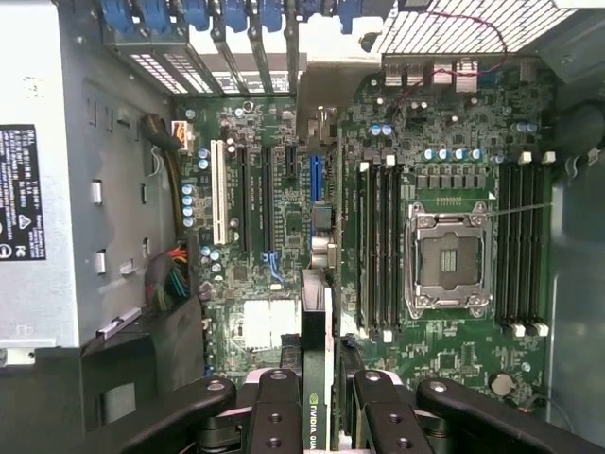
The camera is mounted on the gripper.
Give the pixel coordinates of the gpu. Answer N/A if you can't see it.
(x=319, y=359)
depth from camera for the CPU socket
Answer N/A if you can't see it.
Approx. 12.8 inches.
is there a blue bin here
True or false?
False.
